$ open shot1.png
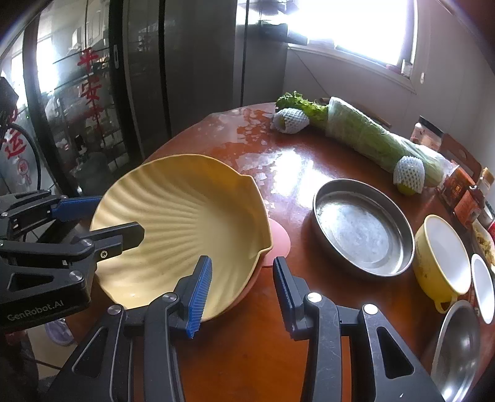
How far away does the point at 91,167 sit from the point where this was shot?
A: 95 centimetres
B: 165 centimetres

A

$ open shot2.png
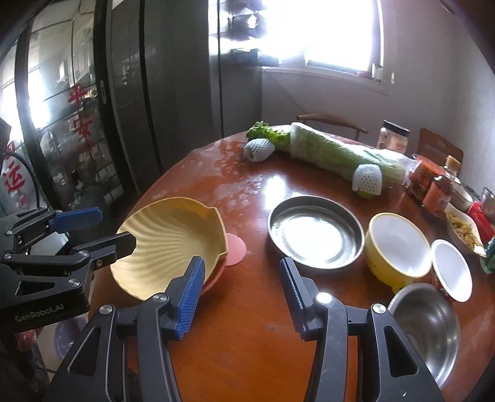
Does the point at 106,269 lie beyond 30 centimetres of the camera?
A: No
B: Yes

A

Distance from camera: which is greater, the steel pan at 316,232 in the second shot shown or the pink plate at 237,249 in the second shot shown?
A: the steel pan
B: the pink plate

A

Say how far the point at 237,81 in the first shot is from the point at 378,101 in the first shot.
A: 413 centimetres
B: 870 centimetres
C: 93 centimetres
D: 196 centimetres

C

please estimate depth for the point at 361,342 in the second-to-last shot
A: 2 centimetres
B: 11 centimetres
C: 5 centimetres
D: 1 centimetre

C

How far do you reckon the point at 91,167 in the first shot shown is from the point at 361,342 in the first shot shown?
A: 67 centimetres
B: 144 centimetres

B

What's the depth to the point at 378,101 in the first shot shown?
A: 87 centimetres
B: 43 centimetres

A

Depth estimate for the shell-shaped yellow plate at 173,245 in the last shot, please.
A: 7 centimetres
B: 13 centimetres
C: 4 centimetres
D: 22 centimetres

D

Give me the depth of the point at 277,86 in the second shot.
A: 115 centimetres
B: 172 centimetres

A

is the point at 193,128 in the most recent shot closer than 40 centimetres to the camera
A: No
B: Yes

A

